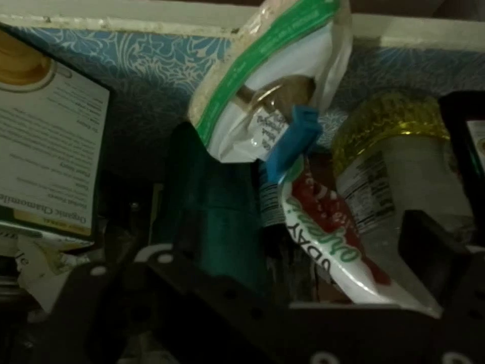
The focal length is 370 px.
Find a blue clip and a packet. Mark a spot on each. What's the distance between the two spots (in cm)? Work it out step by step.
Blue clip: pixel (298, 140), depth ≈ 17.3 cm
Packet: pixel (280, 72), depth ≈ 18.7 cm
Offset across the image ≈ 3.7 cm
Depth offset = 18.7 - 17.3 = 1.4 cm
Distance = √(offset across the image² + depth offset²) = √(3.7² + 1.4²) = 4.0 cm
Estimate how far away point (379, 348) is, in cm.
8.3
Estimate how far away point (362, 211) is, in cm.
25.5
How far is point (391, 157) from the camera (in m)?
0.241
